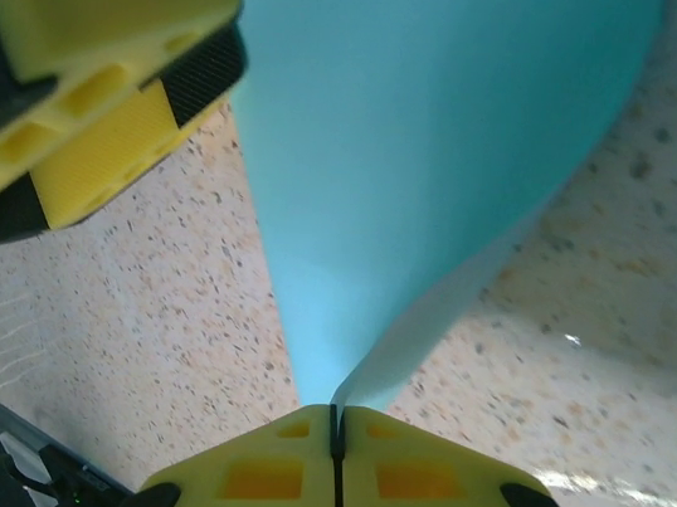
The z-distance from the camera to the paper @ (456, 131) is 9.5 cm.
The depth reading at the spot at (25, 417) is 45.6 cm.
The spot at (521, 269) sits 9.7 cm from the camera.
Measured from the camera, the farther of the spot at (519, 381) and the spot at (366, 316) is the spot at (366, 316).
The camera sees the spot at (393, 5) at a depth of 9.2 cm.
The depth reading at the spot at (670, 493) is 9.7 cm.
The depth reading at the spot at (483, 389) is 11.5 cm.
